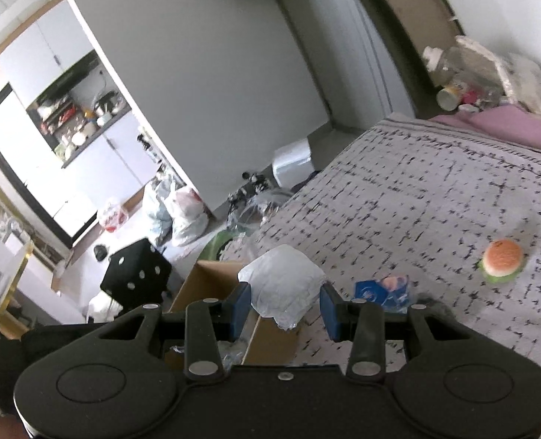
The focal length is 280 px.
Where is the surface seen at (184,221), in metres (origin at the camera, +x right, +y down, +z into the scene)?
(-0.452, 0.010, 1.418)

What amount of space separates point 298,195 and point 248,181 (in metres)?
0.91

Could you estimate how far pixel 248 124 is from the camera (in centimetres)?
138.9

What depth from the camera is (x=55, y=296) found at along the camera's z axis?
4.248 feet

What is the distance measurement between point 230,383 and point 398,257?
35.1 cm

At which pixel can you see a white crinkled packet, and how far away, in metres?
[283,285], 0.135 metres

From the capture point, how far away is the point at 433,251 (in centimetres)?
32.6

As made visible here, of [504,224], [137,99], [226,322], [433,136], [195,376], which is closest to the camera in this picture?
[195,376]

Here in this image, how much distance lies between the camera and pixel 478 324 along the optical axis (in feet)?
0.75

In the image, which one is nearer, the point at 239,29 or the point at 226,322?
the point at 226,322

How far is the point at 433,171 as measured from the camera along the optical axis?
41.2 cm

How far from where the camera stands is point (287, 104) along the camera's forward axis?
4.761ft

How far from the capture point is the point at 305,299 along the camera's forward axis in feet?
0.44

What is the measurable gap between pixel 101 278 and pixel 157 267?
87.9cm

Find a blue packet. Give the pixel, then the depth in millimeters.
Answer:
(382, 291), 308 millimeters

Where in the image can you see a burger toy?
[502, 261]

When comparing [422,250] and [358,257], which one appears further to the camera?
[358,257]

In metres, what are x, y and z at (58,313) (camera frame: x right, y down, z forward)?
(-1.265, 0.549, 1.214)

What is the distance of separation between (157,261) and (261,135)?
847 mm

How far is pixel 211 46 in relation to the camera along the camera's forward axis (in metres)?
1.12
